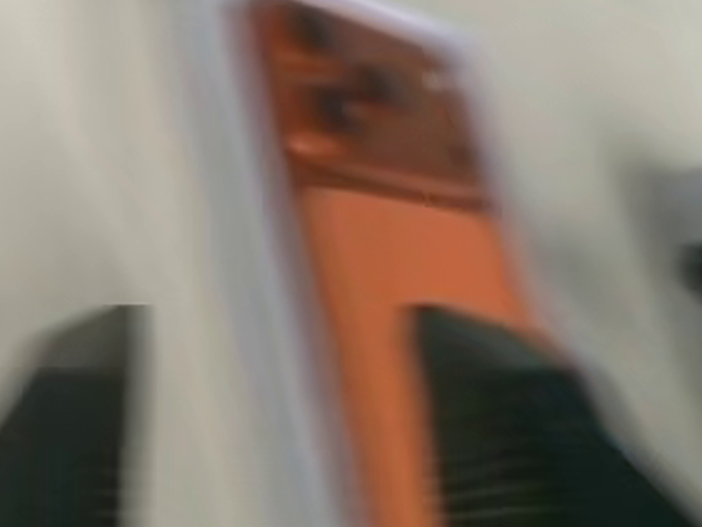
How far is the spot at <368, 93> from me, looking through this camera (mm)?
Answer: It's 237mm away.
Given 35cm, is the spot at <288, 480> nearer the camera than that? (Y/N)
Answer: Y
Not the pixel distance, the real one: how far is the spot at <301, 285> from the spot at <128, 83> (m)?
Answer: Close to 0.056m.
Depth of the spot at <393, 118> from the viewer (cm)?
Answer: I'd estimate 24.1cm.
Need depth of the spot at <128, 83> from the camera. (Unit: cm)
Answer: I'd say 20.2cm.
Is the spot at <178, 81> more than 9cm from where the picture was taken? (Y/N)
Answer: Y
